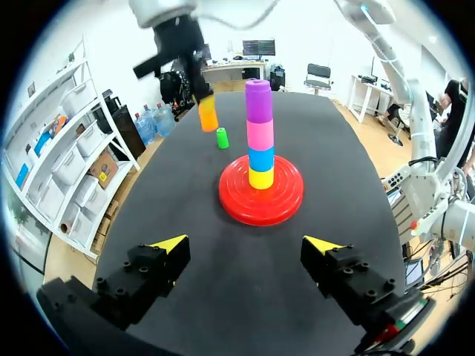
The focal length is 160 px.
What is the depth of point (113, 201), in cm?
111.8
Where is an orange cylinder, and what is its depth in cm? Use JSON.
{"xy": [208, 116], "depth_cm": 26.9}
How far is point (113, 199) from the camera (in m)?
1.127
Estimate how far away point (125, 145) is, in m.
1.236
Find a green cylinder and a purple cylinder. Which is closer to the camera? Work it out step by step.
Green cylinder: at (221, 138), depth ~ 39.7 cm
Purple cylinder: at (259, 101), depth ~ 18.0 cm
Depths: 18.0 < 39.7
Closer to the camera: purple cylinder
